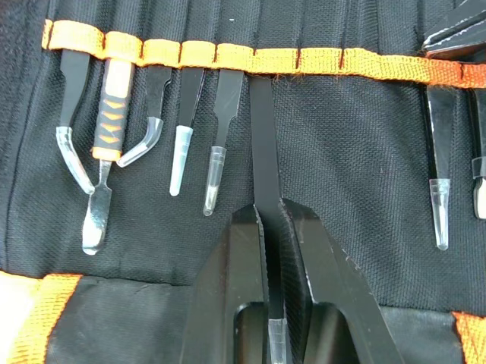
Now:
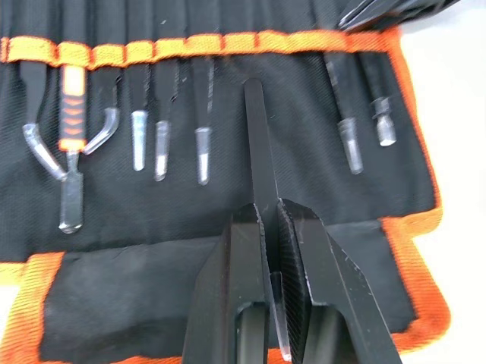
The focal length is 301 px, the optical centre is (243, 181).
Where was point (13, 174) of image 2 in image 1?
[39, 179]
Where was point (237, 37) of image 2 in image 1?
[318, 51]
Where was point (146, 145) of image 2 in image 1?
[188, 168]
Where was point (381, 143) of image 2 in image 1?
[477, 215]
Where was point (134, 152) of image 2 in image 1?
[171, 174]
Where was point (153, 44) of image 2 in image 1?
[215, 46]
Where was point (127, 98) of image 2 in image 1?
[173, 107]
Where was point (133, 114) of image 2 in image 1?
[177, 127]
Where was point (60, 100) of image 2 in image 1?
[100, 100]
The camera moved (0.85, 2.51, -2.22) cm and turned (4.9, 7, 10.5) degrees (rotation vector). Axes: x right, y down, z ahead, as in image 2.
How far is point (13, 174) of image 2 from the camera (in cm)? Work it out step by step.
Match in image 1: (39, 179)
Lens distortion: small
Without the rotation = (39, 179) rotated by (-4.9, -7, -10.5) degrees = (-16, 251)
Shift in y = 251 - 174 = 77 px
Pixels from centre = 251 - 181 = 70 px
Depth = (focal length * move down - pixels from centre * move ahead) / shift = (301 * 2.51 - 70 * (-2.22)) / 77 = (755.51 - (-155.4)) / 77 = 910.91 / 77 = 11.8 cm
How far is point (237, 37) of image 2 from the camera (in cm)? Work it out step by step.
Match in image 1: (318, 51)
Lens distortion: small
Without the rotation = (318, 51) rotated by (-4.9, -7, -10.5) degrees = (257, 75)
Shift in y = 75 - 37 = 38 px
Pixels from centre = 75 - 181 = -106 px
Depth = (focal length * move down - pixels from centre * move ahead) / shift = (301 * 2.51 - (-106) * (-2.22)) / 38 = (755.51 - 235.32) / 38 = 520.19 / 38 = 13.7 cm
